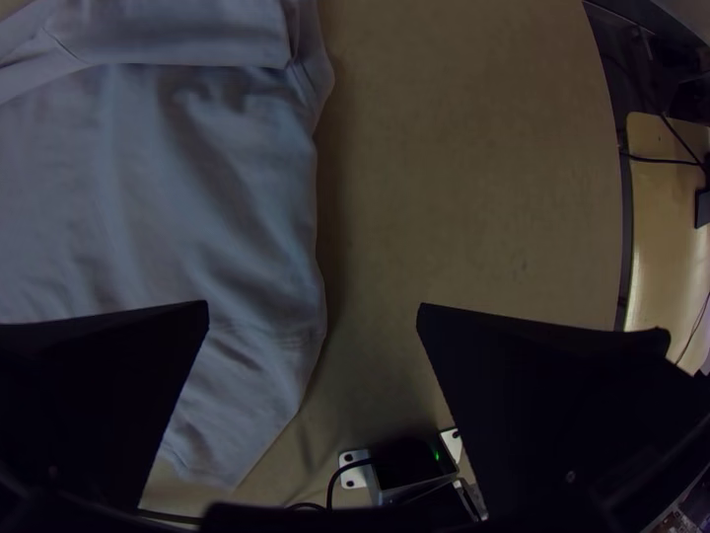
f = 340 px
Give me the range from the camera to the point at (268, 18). Around 6.4 inches.
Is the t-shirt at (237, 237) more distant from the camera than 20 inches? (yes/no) No
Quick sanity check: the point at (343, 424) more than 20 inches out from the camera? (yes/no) No
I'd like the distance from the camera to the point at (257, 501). Depth: 10.7 inches.
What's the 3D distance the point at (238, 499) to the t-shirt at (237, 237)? approx 10.5 inches
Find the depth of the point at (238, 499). Depth: 10.6 inches.
